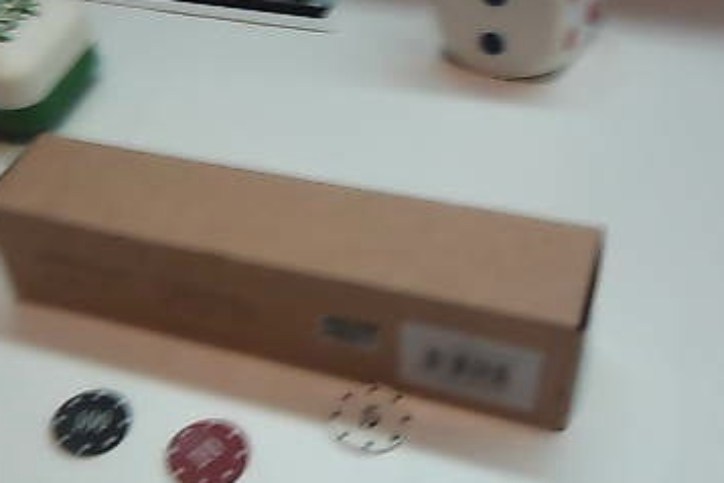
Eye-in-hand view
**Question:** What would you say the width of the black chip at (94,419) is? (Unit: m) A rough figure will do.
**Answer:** 0.04

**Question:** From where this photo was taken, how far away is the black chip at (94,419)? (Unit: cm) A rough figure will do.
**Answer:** 45

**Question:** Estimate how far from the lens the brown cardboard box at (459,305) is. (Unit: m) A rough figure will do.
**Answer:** 0.38

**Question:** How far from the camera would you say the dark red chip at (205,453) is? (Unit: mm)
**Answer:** 424

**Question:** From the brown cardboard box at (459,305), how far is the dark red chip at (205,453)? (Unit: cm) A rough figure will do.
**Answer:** 13

